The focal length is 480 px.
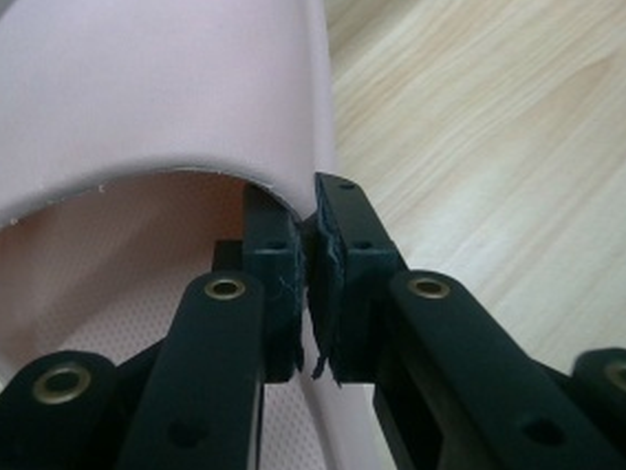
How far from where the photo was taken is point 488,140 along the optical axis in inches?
8.65

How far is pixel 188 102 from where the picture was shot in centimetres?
9.9

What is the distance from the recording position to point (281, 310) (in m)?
0.087

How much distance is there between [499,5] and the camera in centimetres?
23.4

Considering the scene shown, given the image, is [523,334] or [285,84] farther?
[523,334]

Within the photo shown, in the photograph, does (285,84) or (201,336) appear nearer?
(201,336)

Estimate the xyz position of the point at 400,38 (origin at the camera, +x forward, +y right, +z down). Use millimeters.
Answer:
(218, 39, -88)

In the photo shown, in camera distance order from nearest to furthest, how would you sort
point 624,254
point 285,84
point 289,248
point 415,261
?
point 289,248, point 285,84, point 415,261, point 624,254

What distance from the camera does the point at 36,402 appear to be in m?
0.055

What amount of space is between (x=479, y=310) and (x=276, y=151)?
54 millimetres

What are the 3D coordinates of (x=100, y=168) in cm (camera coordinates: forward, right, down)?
(9.2, -4.2, -1.3)

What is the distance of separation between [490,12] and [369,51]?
6.6 centimetres

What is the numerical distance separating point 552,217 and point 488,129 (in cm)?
4.8

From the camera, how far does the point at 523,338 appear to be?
207mm

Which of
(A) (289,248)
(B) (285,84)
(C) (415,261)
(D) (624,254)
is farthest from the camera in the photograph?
(D) (624,254)

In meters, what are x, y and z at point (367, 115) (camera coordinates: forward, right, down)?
(0.208, 0.023, -0.051)

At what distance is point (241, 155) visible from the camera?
0.321ft

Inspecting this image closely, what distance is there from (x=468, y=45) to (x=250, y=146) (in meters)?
0.166

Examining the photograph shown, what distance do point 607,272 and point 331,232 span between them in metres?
0.180

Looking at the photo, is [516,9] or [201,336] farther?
[516,9]

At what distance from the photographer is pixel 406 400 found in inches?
3.10

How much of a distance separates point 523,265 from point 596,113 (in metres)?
0.085

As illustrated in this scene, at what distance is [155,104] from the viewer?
0.098 m
